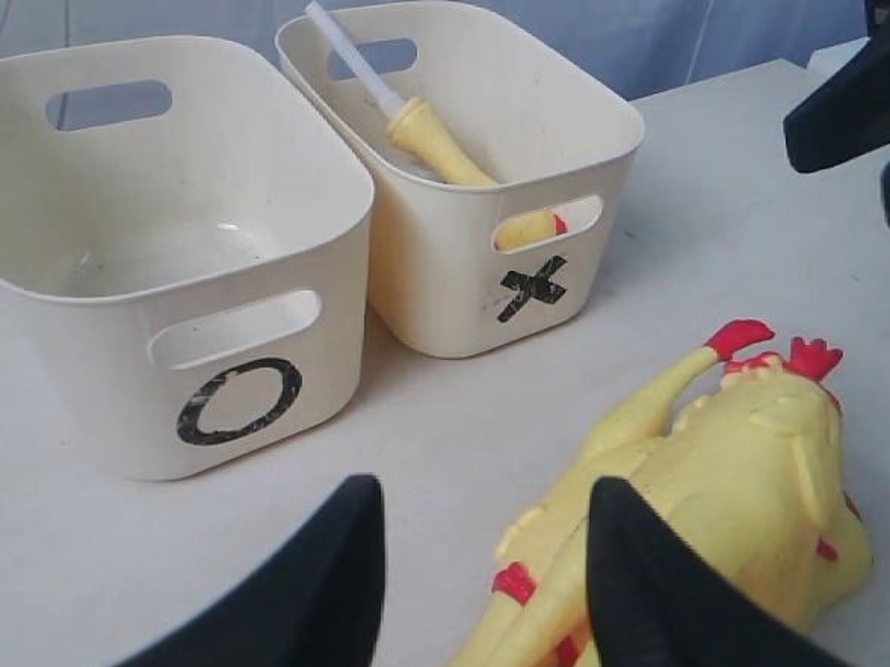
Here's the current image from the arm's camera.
Taken left-right from the claw, the yellow rubber chicken @ x=741, y=477 is located 9.1 centimeters to the right.
Along where the gripper points, the separation between its tips and the yellow rubber chicken @ x=741, y=477 is 13.0 centimeters.
